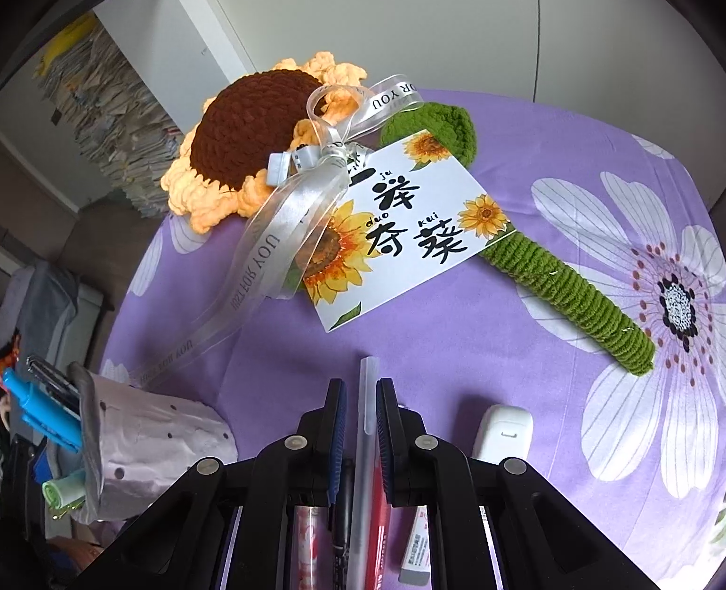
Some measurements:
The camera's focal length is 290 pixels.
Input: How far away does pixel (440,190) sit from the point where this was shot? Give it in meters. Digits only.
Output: 0.146
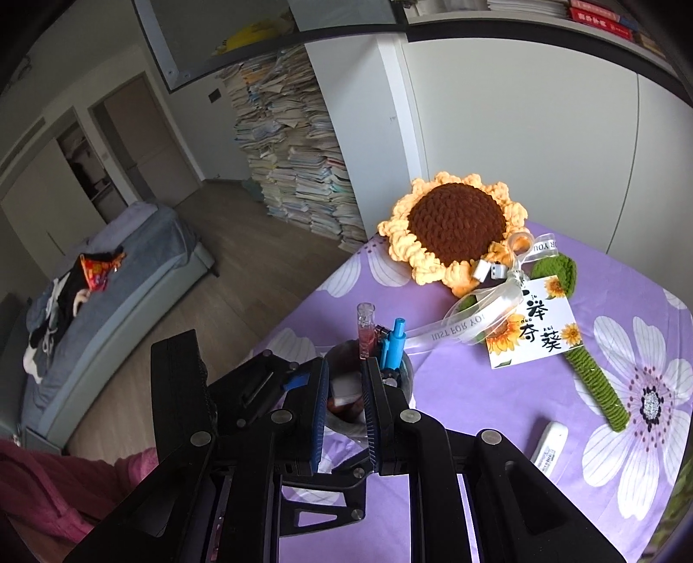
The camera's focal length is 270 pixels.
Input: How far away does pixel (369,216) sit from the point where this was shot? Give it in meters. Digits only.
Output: 0.878
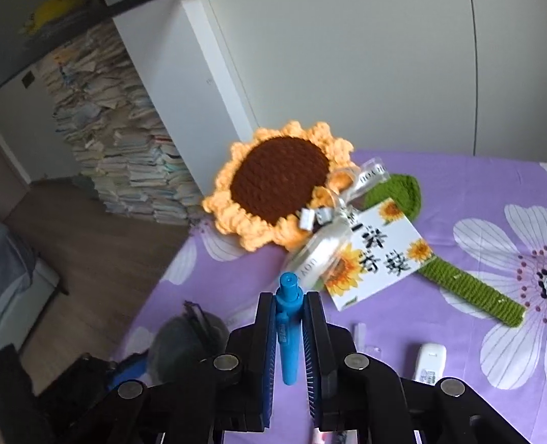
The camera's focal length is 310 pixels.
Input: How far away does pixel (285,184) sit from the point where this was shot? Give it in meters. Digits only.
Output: 0.365
